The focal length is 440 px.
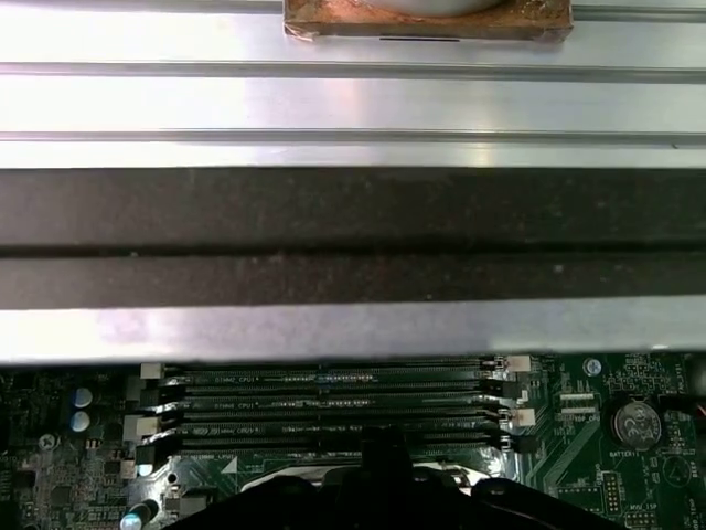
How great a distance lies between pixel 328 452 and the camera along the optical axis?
177 mm

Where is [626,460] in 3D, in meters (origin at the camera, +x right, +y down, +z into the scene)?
(0.116, 0.081, 0.183)

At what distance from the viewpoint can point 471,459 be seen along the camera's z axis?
7.08 inches

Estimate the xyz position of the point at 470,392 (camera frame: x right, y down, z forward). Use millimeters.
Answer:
(49, 51, 182)

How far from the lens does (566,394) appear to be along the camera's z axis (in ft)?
0.61

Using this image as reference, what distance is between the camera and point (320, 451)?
177mm

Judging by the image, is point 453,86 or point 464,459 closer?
point 464,459

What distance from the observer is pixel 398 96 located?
0.761 feet

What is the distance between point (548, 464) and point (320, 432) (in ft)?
0.32

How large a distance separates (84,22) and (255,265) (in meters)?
0.27

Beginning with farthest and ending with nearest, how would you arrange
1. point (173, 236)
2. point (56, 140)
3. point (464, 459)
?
point (56, 140), point (464, 459), point (173, 236)

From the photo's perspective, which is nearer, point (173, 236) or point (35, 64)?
point (173, 236)

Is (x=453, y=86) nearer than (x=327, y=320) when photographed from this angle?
No

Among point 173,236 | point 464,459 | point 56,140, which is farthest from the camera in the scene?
point 56,140

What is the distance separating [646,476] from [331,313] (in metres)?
0.21

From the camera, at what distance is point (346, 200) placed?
4.1 centimetres

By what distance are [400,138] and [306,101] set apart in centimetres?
5.4

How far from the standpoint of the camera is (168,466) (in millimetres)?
175

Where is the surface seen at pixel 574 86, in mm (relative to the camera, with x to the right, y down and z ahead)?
(122, -101, 237)

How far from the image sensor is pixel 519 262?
4.3cm

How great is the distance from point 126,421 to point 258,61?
0.608 ft

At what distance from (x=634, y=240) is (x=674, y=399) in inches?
7.59

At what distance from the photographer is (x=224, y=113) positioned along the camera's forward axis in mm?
226
